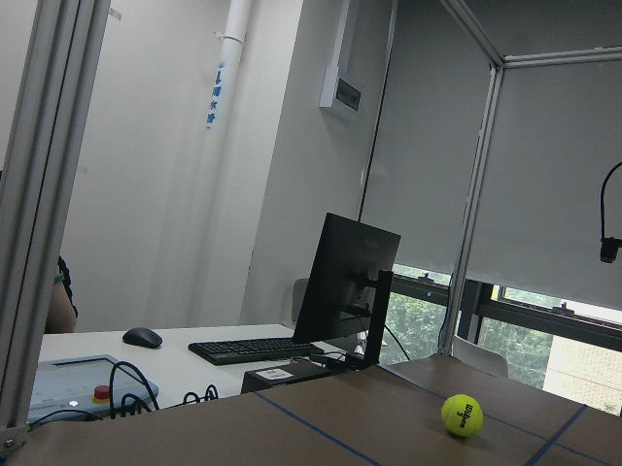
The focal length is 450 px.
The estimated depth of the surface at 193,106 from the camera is 2.75 meters.
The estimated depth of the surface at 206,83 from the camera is 2.79 meters.
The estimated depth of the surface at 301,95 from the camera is 2.54 meters.
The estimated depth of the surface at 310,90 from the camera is 2.60 meters.
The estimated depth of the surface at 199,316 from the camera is 2.58 meters.
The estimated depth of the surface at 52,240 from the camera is 0.49 meters.
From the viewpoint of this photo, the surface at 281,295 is 2.66 meters away.
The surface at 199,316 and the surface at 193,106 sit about 1.27 meters from each other.
